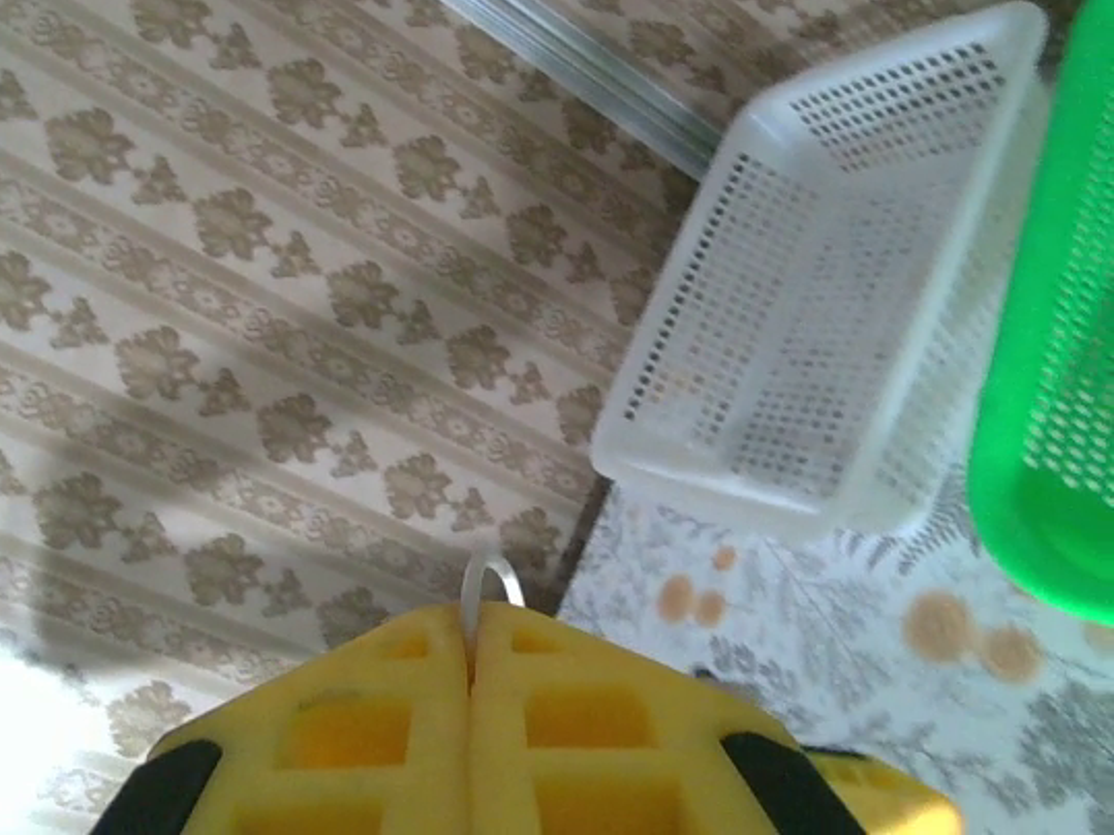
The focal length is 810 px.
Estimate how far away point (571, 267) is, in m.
0.852
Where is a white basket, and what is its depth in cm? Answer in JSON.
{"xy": [805, 370], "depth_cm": 61.8}
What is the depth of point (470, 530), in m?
0.811
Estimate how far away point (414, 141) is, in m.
0.790
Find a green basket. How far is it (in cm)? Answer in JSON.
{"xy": [1042, 447], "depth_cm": 36.6}
